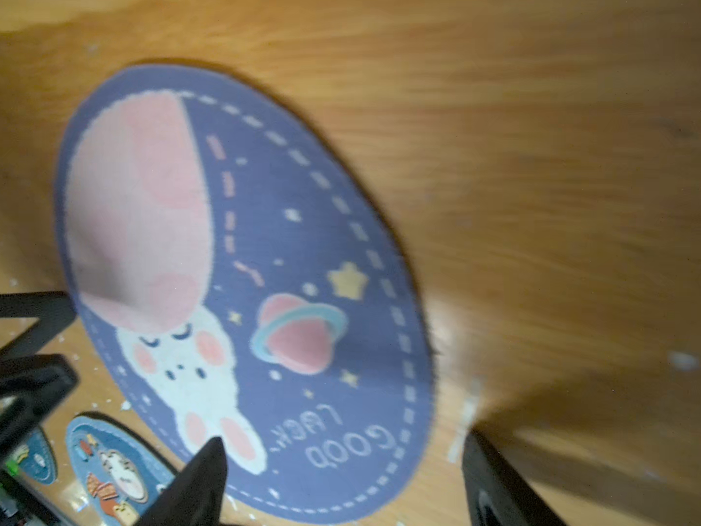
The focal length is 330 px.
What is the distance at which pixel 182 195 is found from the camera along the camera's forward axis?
4.19 inches

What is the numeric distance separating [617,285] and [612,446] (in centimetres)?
3.9

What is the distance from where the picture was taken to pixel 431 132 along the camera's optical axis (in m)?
0.074

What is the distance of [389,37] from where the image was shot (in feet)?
0.232

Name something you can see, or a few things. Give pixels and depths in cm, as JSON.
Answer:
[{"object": "purple coaster", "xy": [268, 281], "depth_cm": 10.4}]

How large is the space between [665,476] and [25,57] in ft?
0.750

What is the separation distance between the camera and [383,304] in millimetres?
92

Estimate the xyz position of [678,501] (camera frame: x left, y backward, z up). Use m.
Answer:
(-0.075, -0.080, -0.051)

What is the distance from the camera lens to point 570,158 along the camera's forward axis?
6.6 centimetres

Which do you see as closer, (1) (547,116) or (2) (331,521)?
(1) (547,116)

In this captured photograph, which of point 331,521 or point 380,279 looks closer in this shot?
point 380,279

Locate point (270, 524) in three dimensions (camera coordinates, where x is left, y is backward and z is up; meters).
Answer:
(0.039, -0.158, -0.120)

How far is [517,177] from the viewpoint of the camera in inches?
2.77

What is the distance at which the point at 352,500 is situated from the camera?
12.5 centimetres

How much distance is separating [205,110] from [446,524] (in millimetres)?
144

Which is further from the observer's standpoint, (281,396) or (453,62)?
(281,396)

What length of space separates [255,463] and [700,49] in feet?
0.570

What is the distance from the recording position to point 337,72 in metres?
0.077
